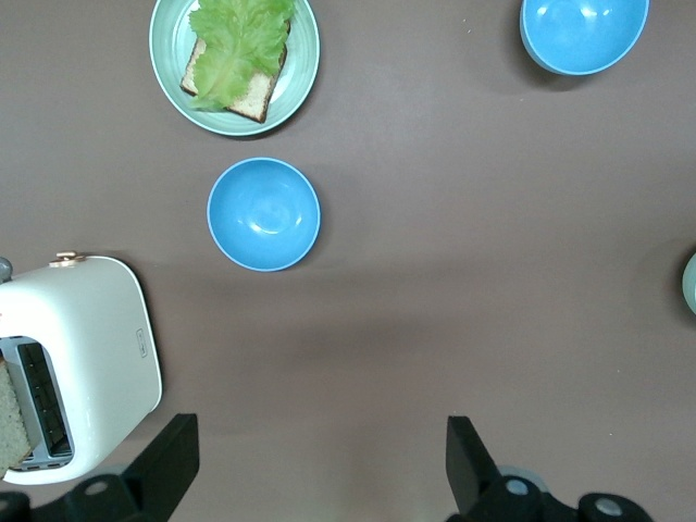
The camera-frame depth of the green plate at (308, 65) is 50.7 cm.
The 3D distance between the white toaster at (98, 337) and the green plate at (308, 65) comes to 39.5 cm.
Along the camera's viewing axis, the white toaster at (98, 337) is 46.0 cm out.
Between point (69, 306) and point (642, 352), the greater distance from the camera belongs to point (642, 352).
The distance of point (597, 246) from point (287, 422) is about 49.4 cm.
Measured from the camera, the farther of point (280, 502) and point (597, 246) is point (280, 502).
